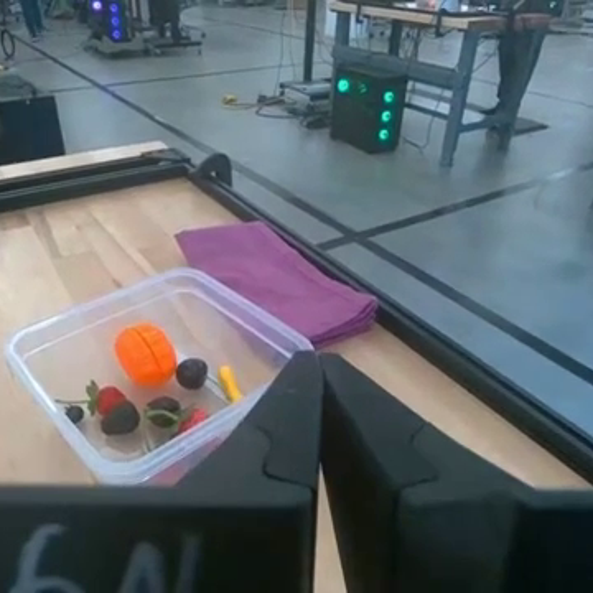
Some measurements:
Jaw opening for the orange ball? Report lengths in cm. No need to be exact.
4 cm
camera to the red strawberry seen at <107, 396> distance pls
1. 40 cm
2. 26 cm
1
